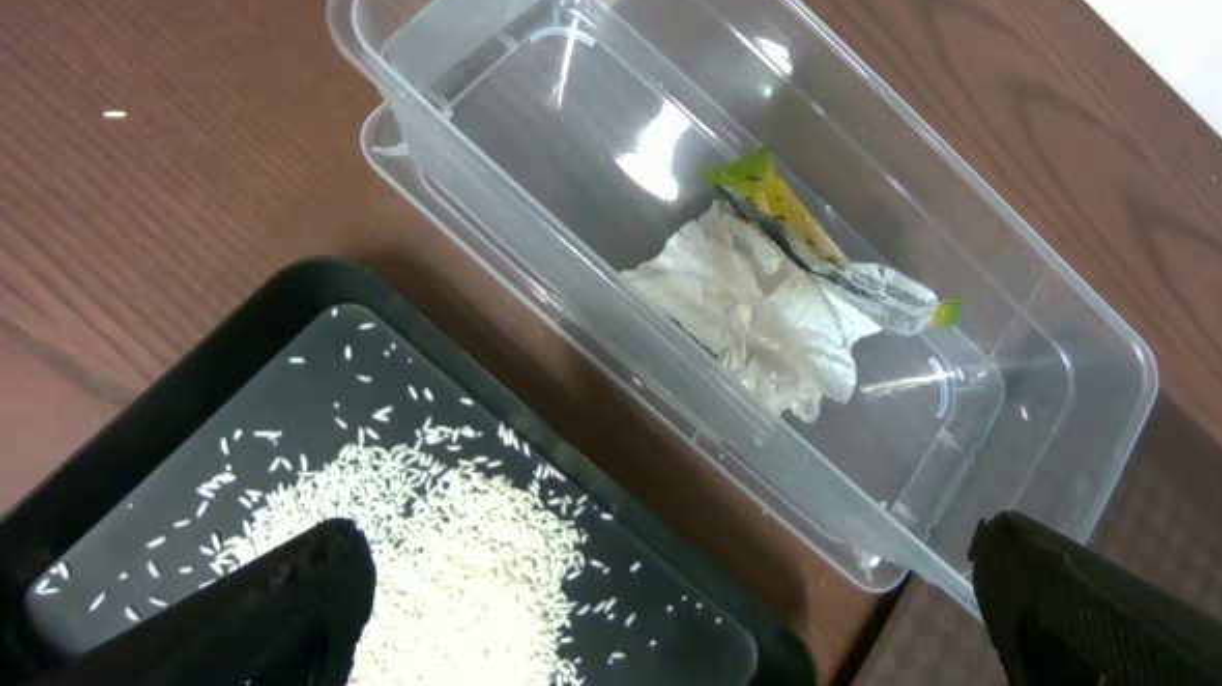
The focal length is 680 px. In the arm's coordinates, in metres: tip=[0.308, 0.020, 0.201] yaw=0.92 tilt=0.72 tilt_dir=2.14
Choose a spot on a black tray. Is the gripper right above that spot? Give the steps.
Black tray: at (701, 637)
Where the gripper would land: (521, 486)
Error right in the image ≈ 0.083 m
Error up in the image ≈ -0.066 m
Image right, in the arm's axes = (cos(yaw), sin(yaw)) = (cos(0.92), sin(0.92)) = (0.606, 0.796)
Image up, in the arm's axes = (-sin(yaw), cos(yaw)) = (-0.796, 0.606)
Move = error right × image right + error up × image up = 0.083 × (0.606, 0.796) + (-0.066) × (-0.796, 0.606) = (0.103, 0.026) m
Goal = tip + move = (0.308, 0.020) + (0.103, 0.026) = (0.411, 0.046) m
Distance to move = √(0.103² + 0.026²) = 0.106 m
Lined up (within 0.02 m)? 0.106 ≥ 0.02, so no
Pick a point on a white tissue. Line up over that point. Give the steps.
White tissue: at (761, 311)
Where the gripper would land: (521, 486)
Error right in the image ≈ 0.096 m
Error up in the image ≈ 0.077 m
Image right, in the arm's axes = (cos(yaw), sin(yaw)) = (cos(0.92), sin(0.92)) = (0.606, 0.796)
Image up, in the arm's axes = (-sin(yaw), cos(yaw)) = (-0.796, 0.606)
Move = error right × image right + error up × image up = 0.096 × (0.606, 0.796) + 0.077 × (-0.796, 0.606) = (-0.003, 0.123) m
Goal = tip + move = (0.308, 0.020) + (-0.003, 0.123) = (0.305, 0.143) m
Distance to move = √((-0.003)² + 0.123²) = 0.123 m
Lined up before moving (within 0.02 m)? 0.123 ≥ 0.02, so no
